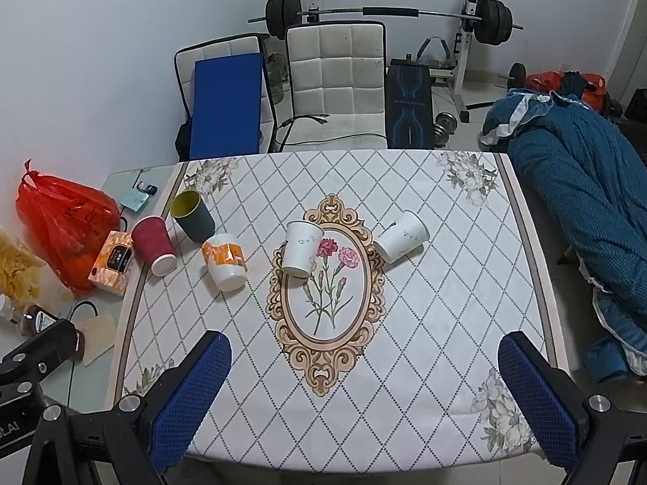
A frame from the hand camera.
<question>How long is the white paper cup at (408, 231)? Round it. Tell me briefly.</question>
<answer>10 cm.</answer>
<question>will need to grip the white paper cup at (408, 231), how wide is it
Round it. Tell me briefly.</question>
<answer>Around 6 cm across.</answer>
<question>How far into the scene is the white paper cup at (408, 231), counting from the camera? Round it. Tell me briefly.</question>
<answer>Approximately 57 cm.</answer>
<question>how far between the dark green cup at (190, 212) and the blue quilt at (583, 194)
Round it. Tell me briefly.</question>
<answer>Straight line: 144 cm.</answer>
